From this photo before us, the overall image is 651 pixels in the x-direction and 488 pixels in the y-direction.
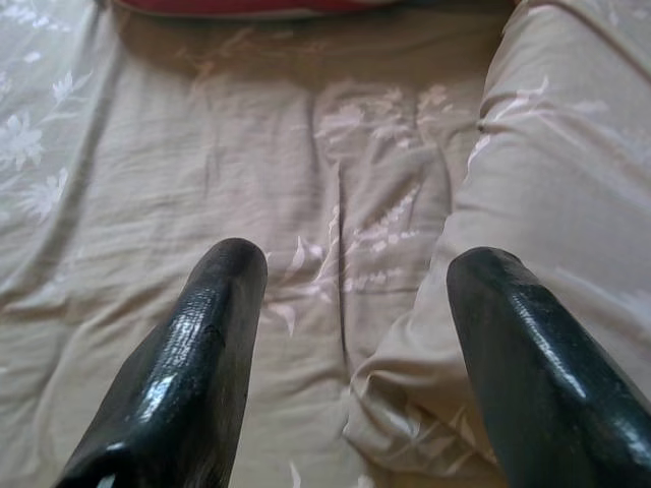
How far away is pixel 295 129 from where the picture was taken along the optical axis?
501 millimetres

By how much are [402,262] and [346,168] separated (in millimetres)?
134

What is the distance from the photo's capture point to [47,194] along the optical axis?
17.83 inches

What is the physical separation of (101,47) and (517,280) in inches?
26.33

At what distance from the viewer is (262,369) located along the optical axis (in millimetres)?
365

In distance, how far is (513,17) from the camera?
50.3 centimetres

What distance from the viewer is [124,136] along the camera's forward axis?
19.48 inches

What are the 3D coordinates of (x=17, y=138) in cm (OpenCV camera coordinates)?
(-37.9, -12.7, 49.2)

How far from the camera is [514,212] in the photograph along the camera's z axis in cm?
32.5

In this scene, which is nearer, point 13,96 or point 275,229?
point 275,229

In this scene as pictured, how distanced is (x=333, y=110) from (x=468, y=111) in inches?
6.74

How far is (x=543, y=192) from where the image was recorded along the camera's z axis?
0.330 meters

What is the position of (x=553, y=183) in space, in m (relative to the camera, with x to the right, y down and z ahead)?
(0.186, -0.049, 0.333)

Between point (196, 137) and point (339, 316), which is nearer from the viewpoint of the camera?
point (339, 316)

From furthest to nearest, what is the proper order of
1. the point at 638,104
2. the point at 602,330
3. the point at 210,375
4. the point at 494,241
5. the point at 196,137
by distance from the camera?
1. the point at 196,137
2. the point at 638,104
3. the point at 494,241
4. the point at 602,330
5. the point at 210,375

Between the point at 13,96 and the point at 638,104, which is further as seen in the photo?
the point at 13,96

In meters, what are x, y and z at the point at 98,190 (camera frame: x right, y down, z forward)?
(-0.260, -0.059, 0.457)

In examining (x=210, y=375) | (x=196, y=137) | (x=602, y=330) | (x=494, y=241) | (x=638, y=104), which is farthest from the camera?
(x=196, y=137)

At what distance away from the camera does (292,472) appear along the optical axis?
326 millimetres

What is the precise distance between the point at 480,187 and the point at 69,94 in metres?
0.523

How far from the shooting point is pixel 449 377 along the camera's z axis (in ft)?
0.938

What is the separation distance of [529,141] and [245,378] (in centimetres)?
36.3

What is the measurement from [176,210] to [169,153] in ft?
0.280
